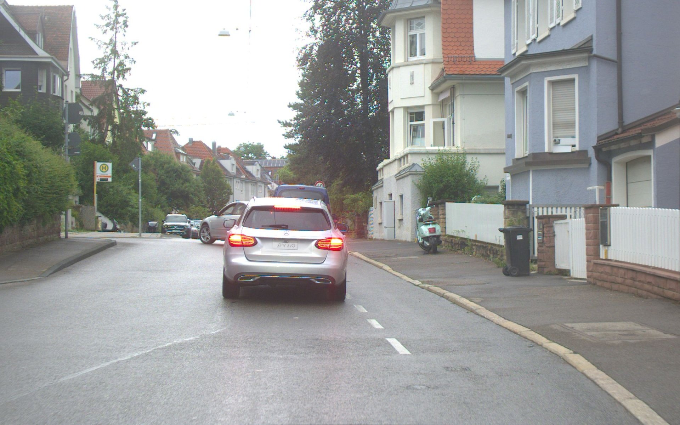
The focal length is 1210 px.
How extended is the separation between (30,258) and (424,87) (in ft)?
74.1

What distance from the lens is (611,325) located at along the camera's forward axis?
44.6 feet

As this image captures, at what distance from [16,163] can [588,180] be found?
12091 millimetres

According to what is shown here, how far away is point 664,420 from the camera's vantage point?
26.7 feet

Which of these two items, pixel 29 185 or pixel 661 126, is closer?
pixel 661 126

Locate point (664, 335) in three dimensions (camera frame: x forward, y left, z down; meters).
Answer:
(12.61, -3.40, 1.31)

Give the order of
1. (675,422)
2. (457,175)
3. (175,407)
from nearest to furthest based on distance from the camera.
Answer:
(675,422) < (175,407) < (457,175)

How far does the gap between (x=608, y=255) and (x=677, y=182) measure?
4309 mm

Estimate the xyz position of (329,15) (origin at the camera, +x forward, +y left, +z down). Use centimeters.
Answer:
(5304, 36, -839)

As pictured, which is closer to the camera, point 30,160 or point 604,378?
point 604,378

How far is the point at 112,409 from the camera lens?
8.46 meters

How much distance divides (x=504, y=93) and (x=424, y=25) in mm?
5156

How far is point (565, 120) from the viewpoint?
89.1 ft

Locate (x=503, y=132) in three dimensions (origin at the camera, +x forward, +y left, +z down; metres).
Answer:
(40.77, -5.56, -2.51)

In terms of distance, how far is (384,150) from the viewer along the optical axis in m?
52.0

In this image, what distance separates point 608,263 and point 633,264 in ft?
4.12

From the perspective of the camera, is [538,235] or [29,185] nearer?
[538,235]

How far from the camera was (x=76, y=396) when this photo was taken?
901cm

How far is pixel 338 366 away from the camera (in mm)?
10768

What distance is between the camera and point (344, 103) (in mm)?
54495

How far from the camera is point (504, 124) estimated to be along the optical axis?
40.8 meters

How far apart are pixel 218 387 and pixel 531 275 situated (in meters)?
13.2

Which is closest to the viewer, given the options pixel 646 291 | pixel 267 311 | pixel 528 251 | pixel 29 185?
pixel 267 311
